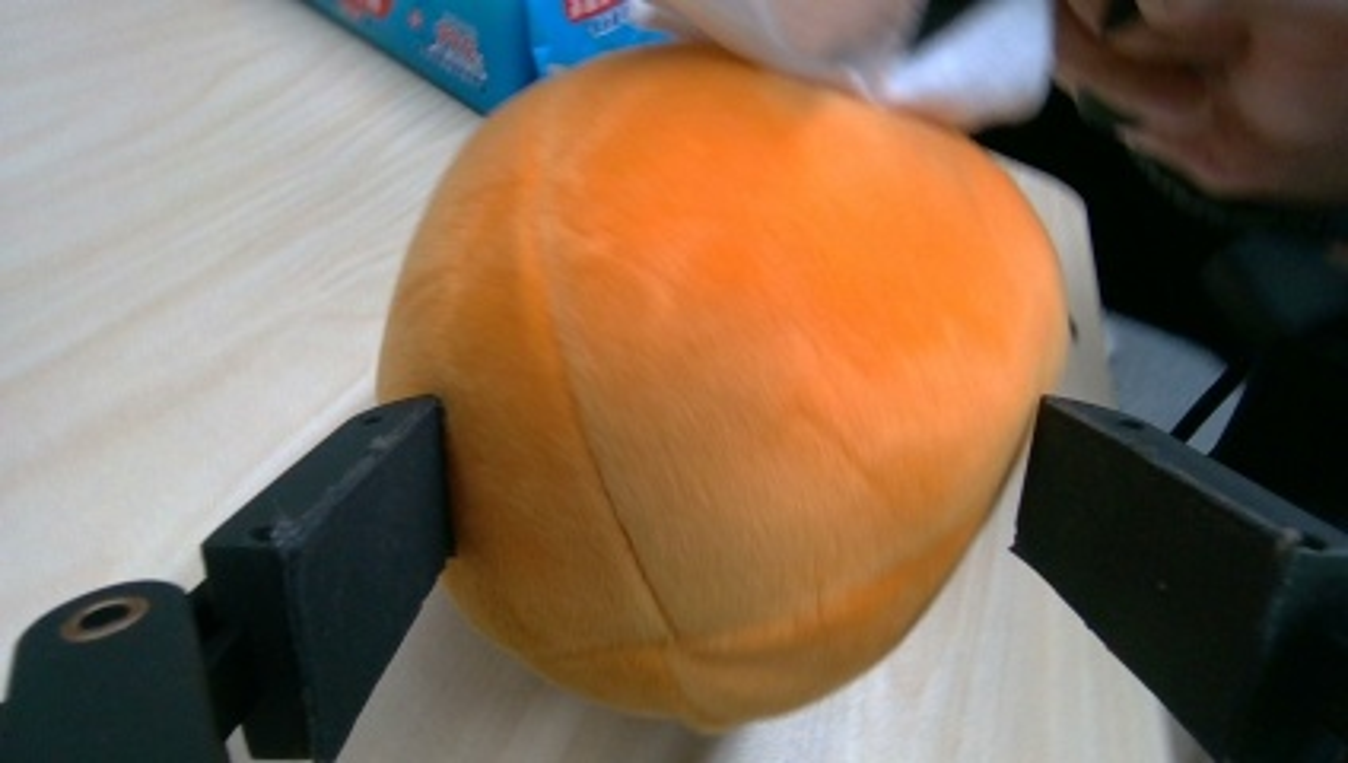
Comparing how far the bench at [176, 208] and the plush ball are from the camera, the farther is the bench.
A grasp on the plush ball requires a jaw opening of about 8.1 centimetres.
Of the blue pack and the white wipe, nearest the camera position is the white wipe.
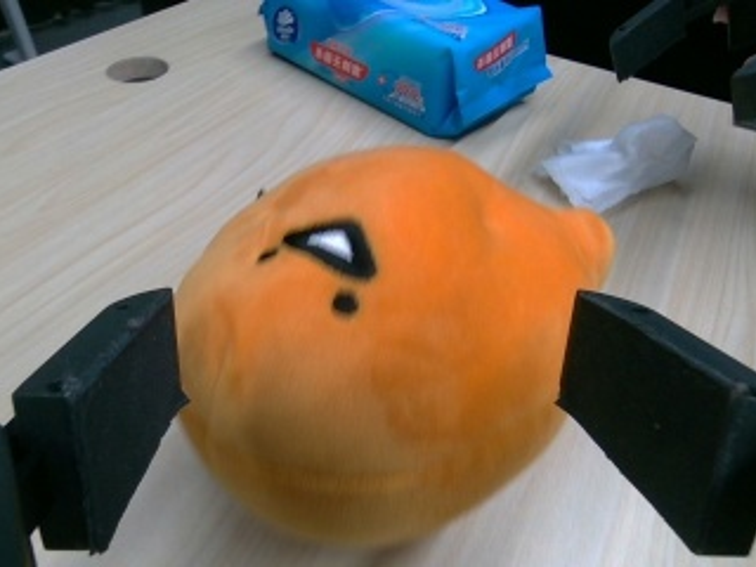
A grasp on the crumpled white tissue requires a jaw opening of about 3.8 centimetres.
